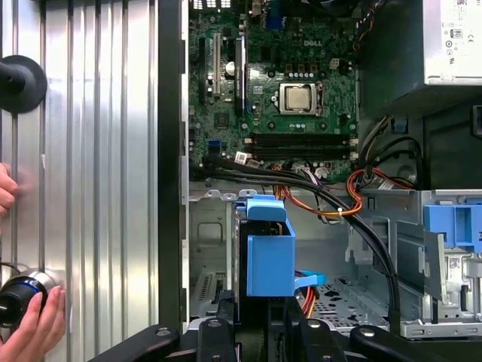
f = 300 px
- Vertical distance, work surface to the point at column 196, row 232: 0.0 centimetres
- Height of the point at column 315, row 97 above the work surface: 2.1 centimetres
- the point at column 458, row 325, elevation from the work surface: 16.2 centimetres
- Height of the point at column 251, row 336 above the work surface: 31.3 centimetres
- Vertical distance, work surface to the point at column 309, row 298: 15.9 centimetres
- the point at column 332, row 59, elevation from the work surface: 1.8 centimetres
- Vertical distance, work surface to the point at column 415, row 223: 14.9 centimetres
